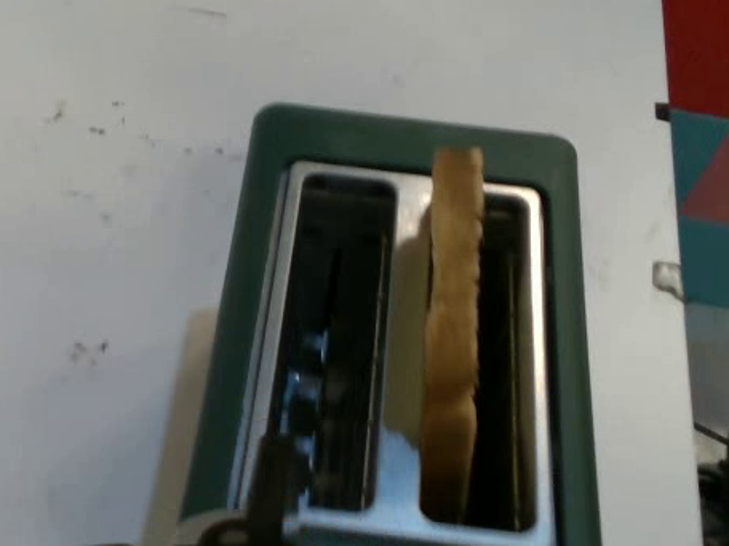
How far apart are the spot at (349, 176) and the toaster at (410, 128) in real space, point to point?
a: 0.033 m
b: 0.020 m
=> a
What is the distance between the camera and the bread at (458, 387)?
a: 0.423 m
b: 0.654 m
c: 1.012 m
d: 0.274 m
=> d
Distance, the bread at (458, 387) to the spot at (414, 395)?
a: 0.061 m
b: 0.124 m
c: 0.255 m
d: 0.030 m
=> d
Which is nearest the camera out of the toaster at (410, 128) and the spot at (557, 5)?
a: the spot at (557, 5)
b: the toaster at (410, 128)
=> b
